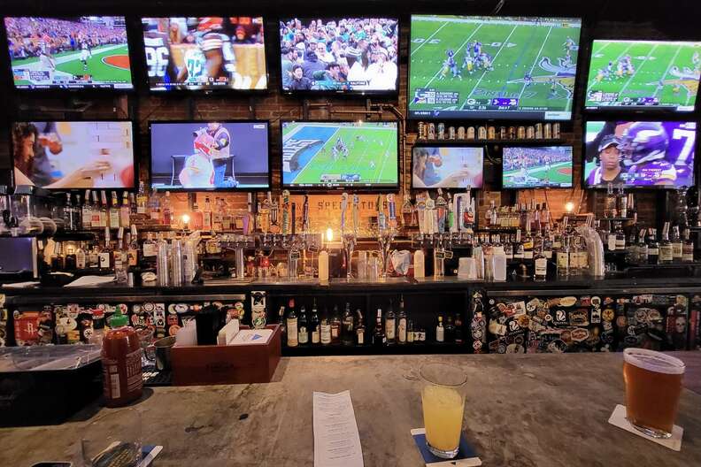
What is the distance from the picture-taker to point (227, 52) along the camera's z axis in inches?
133

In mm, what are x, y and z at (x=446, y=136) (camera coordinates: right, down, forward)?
(1067, -1076, 3648)

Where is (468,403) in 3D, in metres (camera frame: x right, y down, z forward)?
(0.40, 0.58, 1.11)

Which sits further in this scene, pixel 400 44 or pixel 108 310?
pixel 400 44

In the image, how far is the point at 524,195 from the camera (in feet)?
12.7

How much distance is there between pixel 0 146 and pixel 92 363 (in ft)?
14.1

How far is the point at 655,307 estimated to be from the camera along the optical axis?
2971mm

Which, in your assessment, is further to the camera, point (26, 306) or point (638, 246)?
point (638, 246)

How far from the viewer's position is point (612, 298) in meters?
2.94

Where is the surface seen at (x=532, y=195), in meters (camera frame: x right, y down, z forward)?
(2.15, -0.46, 3.89)

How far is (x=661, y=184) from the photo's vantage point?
3.71 m

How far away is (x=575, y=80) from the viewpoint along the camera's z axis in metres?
3.58

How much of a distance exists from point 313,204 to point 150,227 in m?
1.86

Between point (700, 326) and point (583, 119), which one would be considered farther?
point (583, 119)

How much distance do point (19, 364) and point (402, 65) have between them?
3963mm

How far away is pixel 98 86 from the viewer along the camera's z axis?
3.44m

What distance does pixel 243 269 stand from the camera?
3.47 metres

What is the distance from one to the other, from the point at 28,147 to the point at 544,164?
5561mm

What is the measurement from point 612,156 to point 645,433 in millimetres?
3786

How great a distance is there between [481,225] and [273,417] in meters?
3.37

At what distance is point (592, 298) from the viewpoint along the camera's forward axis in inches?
115
